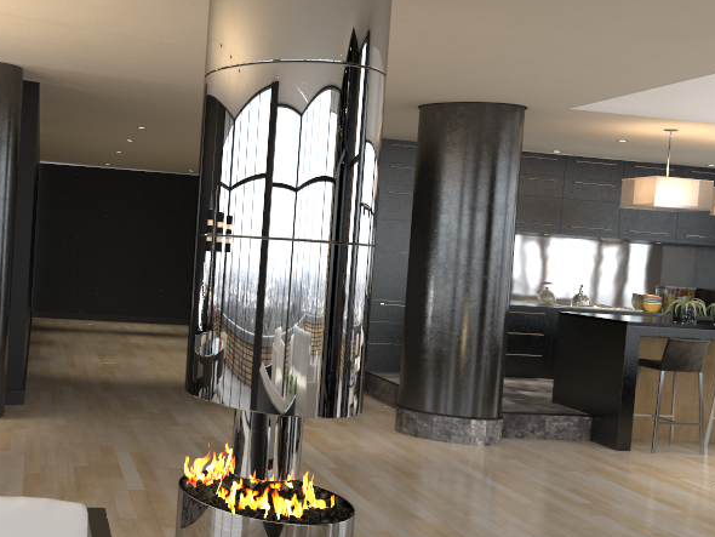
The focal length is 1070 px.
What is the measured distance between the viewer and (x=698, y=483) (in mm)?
7861

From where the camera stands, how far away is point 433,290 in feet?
28.9

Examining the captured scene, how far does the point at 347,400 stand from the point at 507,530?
2.65 m

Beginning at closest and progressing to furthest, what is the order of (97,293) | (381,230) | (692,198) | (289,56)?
(289,56)
(692,198)
(381,230)
(97,293)

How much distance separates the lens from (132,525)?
5341 mm

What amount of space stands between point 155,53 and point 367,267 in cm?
409

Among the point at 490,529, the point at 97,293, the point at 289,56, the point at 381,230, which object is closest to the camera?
the point at 289,56

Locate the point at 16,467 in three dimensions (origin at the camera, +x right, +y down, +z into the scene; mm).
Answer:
(-2112, 1233, 6438)

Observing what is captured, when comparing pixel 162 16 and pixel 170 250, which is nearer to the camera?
pixel 162 16

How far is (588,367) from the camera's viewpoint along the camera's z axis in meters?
9.53

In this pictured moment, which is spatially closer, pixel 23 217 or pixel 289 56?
pixel 289 56

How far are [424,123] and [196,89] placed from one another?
74.8 inches

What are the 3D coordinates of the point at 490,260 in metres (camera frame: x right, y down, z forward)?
(1.05, -0.06, 8.69)

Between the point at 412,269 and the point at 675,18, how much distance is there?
3819mm

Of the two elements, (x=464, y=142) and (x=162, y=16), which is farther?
(x=464, y=142)

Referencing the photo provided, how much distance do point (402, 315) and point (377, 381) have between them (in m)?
0.90

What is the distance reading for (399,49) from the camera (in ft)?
21.9

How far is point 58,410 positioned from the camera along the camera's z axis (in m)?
8.72

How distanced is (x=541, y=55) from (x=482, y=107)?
6.63 feet

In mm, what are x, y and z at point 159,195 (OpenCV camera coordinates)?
(-3562, -1309, 19048)

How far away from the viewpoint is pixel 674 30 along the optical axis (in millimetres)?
5841

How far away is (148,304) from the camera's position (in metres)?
19.0

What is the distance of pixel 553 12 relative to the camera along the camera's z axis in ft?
18.2
